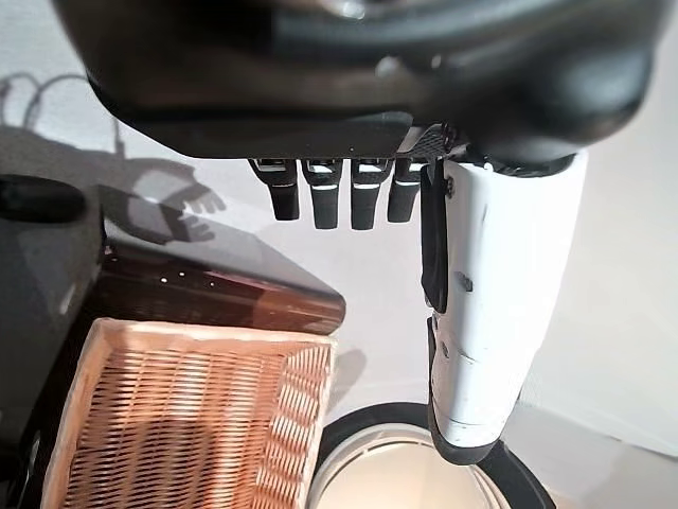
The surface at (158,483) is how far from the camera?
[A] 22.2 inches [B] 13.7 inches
B
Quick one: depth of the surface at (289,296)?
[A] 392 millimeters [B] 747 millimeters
A
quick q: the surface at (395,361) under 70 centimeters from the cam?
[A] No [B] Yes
A
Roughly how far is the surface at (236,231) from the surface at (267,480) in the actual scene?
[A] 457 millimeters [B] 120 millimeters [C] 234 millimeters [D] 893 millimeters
A
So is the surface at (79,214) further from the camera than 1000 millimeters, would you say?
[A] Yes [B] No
B
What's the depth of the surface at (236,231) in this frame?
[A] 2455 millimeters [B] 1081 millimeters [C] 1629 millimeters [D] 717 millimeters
D
